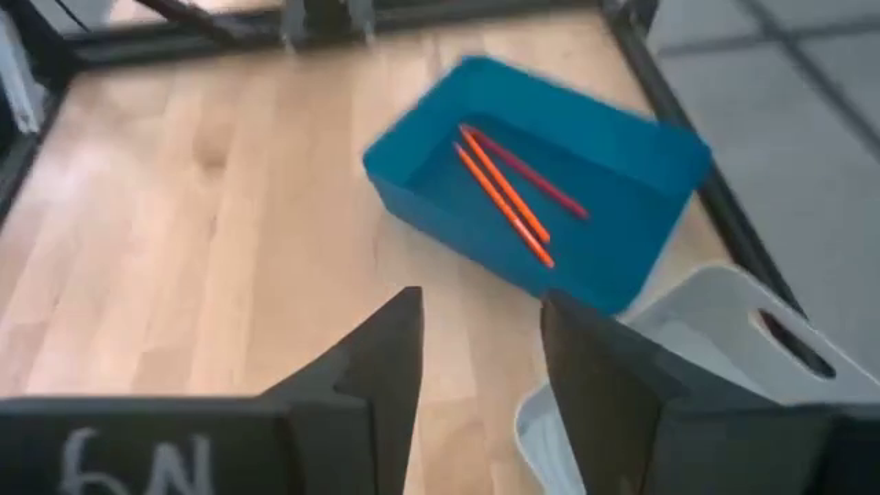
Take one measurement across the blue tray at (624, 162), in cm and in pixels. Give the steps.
Actual size ≈ 26.4 cm
Edge pixels: (417, 103), (664, 243)
Apparent size = √((664 − 417)² + (243 − 103)²) = 284 px
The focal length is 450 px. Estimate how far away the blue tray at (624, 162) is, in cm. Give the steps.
Distance = focal length × actual size ÷ apparent size = 450 × 26.4 ÷ 284 = 41.8 cm
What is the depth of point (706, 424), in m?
0.052
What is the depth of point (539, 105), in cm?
45.0
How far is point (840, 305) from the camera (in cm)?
120.0
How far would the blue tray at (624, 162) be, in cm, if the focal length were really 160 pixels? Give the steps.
Distance = focal length × actual size ÷ apparent size = 160 × 26.4 ÷ 284 = 14.9 cm
